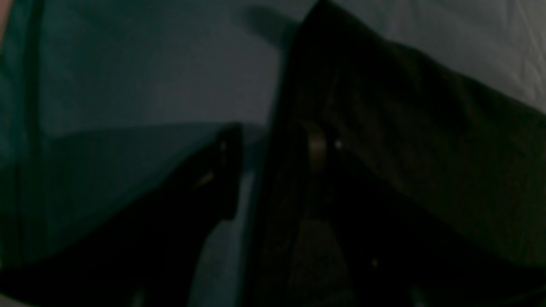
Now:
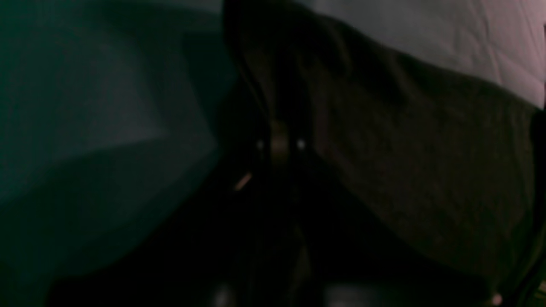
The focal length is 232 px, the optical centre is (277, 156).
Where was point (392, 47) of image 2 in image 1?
[457, 74]
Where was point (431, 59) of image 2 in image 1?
[498, 87]
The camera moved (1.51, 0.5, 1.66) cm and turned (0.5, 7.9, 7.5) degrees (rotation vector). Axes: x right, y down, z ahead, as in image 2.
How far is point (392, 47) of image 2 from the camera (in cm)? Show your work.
Same point in image 1: (457, 74)
Lens distortion: small
Corrected for the turn = (457, 74) rotated by (-0.5, -7.9, -7.5) degrees = (399, 64)
Parallax in y = 64 - 47 = 17 px
Pixels from centre = 64 - 156 = -92 px
Depth = (focal length * move down - pixels from centre * move ahead) / parallax = (232 * 0.5 - (-92) * 1.66) / 17 = (116 - (-152.72)) / 17 = 268.72 / 17 = 15.8 cm
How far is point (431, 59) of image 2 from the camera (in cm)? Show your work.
Same point in image 1: (498, 87)
Lens distortion: small
Corrected for the turn = (498, 87) rotated by (-0.5, -7.9, -7.5) degrees = (434, 73)
Parallax in y = 73 - 59 = 14 px
Pixels from centre = 73 - 156 = -83 px
Depth = (focal length * move down - pixels from centre * move ahead) / parallax = (232 * 0.5 - (-83) * 1.66) / 14 = (116 - (-137.78)) / 14 = 253.78 / 14 = 18.1 cm
